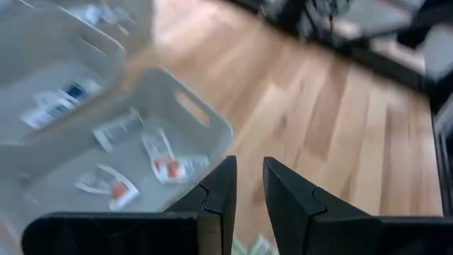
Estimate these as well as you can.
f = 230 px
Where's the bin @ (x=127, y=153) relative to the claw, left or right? Left.
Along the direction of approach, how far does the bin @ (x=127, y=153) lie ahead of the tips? 6.2 in.
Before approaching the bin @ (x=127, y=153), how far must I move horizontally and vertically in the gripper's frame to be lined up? 5.3 in left, 2.7 in down.
